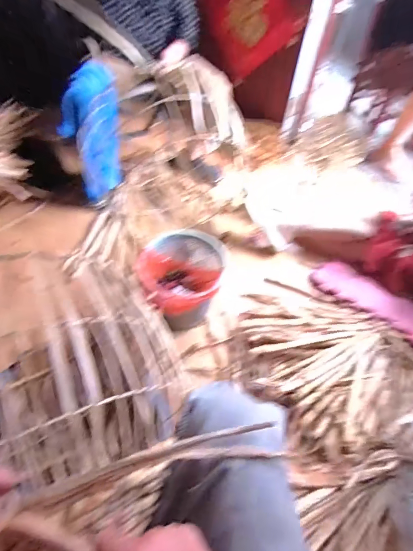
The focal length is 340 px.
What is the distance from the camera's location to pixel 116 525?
37.9cm

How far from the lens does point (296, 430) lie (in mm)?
849

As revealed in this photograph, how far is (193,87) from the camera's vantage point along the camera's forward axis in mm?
921

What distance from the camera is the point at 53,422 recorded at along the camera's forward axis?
0.353 metres

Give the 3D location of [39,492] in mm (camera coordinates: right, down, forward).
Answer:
(-163, 210, 327)

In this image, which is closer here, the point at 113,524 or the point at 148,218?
the point at 113,524

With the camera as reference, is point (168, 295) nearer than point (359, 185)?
Yes

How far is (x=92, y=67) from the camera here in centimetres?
107.2

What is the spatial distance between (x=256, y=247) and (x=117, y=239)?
20.21 inches

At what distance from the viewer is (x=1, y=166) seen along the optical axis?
113.7 centimetres

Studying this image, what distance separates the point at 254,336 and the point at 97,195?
0.766 metres

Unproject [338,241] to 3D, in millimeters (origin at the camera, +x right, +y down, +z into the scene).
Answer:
(497, -129, 1270)

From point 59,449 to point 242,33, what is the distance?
1.748 meters

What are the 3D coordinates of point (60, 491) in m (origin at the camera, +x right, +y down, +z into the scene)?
(-0.146, 0.216, 0.337)

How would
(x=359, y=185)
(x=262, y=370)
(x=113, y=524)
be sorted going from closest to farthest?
(x=113, y=524), (x=262, y=370), (x=359, y=185)

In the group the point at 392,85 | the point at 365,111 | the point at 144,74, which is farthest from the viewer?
the point at 365,111

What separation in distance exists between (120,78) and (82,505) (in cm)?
123.8

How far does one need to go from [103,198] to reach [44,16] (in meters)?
1.132

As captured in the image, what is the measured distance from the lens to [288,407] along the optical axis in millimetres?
863

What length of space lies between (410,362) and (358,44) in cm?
222.9

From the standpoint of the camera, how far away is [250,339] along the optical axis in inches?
39.52

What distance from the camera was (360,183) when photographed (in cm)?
156.2
